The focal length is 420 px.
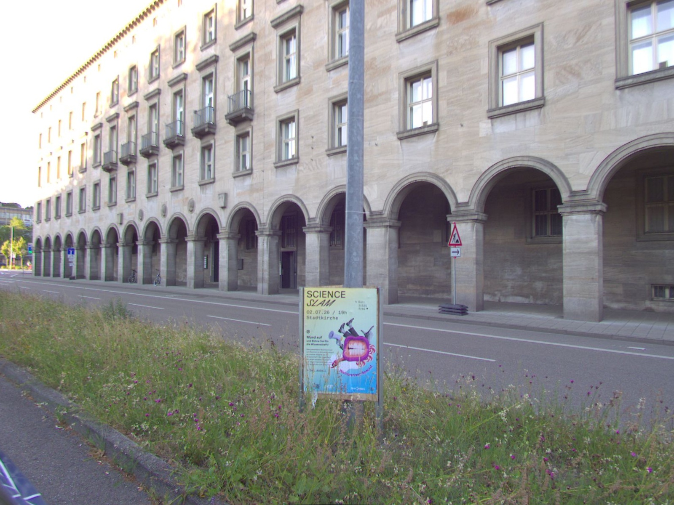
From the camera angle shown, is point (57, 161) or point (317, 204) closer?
point (317, 204)

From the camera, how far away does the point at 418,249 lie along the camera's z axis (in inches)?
782

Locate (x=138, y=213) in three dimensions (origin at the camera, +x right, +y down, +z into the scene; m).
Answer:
(-15.14, -2.93, 31.85)

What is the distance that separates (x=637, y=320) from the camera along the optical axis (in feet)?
40.3

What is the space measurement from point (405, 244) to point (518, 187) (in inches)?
223

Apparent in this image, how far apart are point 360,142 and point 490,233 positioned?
604 inches

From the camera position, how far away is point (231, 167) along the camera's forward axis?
23.9 metres

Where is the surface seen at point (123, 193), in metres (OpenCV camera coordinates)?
(-17.31, -4.61, 33.76)

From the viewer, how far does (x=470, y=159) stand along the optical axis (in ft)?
48.0

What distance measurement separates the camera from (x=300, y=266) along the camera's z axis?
25010 mm

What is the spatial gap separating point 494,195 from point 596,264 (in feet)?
20.0

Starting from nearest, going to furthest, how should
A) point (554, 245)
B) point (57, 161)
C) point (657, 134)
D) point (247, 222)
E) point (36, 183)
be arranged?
point (657, 134)
point (554, 245)
point (247, 222)
point (57, 161)
point (36, 183)

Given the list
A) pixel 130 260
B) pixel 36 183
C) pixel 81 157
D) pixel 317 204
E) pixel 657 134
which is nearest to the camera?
pixel 657 134

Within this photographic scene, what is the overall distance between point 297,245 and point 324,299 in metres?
6.64

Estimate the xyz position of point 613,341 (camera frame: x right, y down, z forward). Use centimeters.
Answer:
(651, 203, 999)

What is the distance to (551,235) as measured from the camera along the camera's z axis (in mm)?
16344

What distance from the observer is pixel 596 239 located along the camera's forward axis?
479 inches

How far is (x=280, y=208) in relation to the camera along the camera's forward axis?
70.7 ft

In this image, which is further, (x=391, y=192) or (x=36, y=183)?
(x=36, y=183)

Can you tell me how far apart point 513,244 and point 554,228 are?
1.56m

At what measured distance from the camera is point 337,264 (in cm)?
2305

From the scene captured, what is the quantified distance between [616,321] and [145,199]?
29736mm

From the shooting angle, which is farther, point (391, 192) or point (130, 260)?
point (130, 260)
